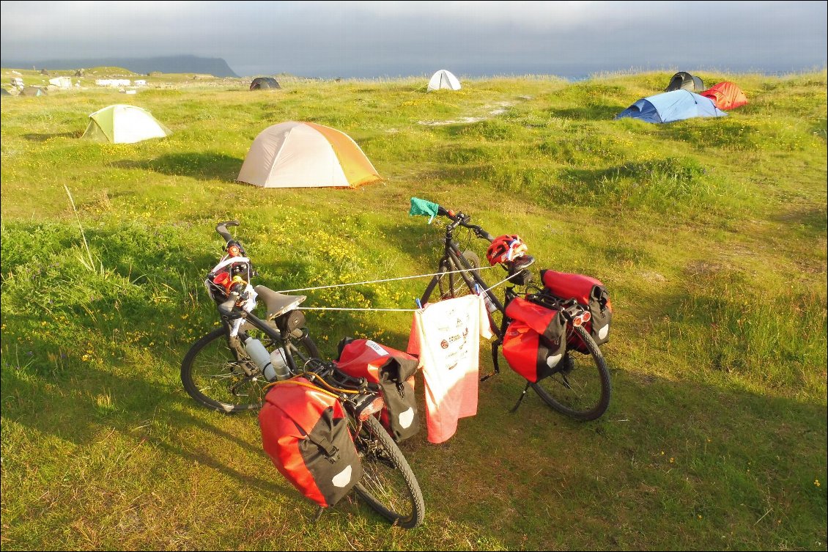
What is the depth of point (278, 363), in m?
4.281
